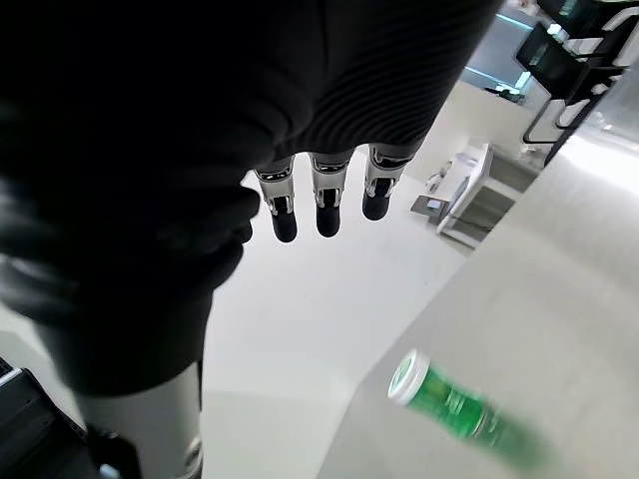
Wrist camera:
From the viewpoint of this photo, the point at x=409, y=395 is 0.30 meters away.
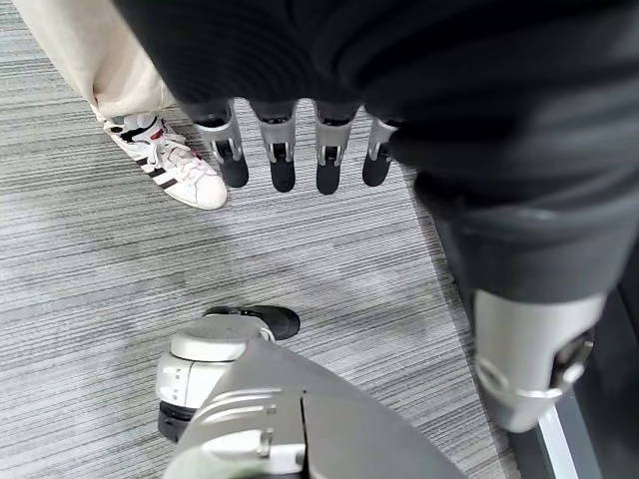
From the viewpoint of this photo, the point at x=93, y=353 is 0.52 meters away.
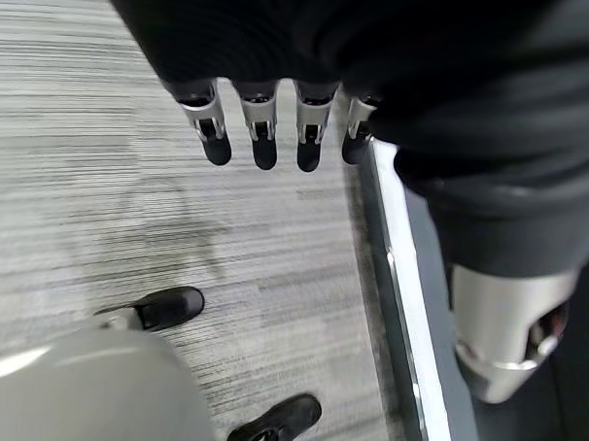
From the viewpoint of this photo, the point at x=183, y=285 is 0.56 meters away.
